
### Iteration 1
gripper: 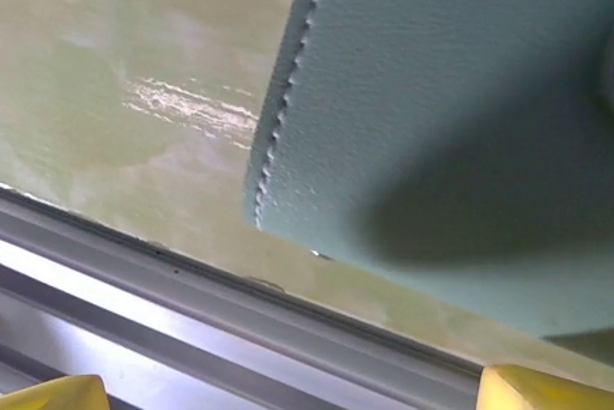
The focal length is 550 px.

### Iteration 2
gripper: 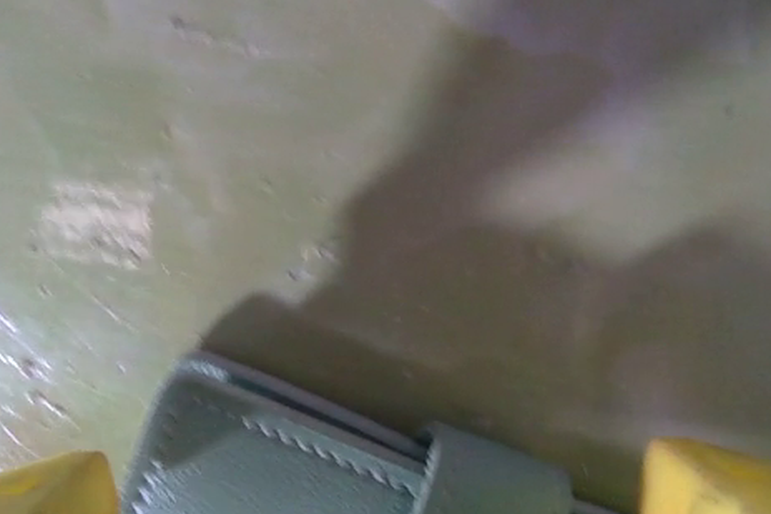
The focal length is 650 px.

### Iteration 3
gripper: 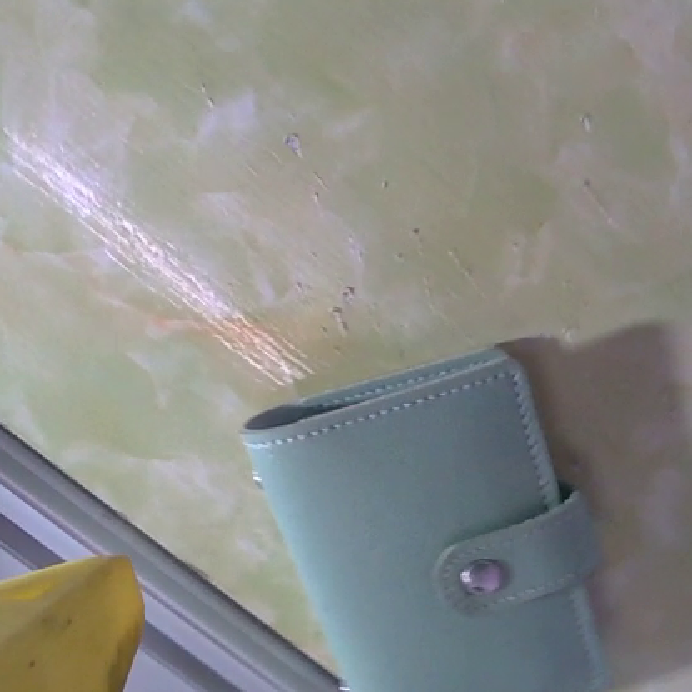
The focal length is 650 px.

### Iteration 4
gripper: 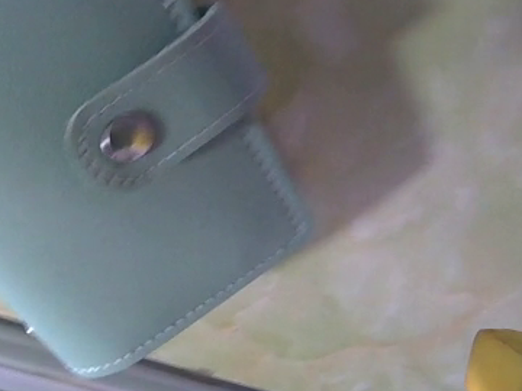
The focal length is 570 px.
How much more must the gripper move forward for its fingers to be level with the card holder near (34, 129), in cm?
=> ~3 cm.
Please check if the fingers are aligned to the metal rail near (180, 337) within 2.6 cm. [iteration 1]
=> No.
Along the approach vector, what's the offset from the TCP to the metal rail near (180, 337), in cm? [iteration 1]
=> ~4 cm.
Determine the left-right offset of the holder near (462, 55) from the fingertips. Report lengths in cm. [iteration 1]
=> Right: 2 cm.
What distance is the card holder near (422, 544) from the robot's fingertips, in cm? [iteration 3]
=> ~8 cm.
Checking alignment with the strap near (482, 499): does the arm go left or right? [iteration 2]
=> Right.
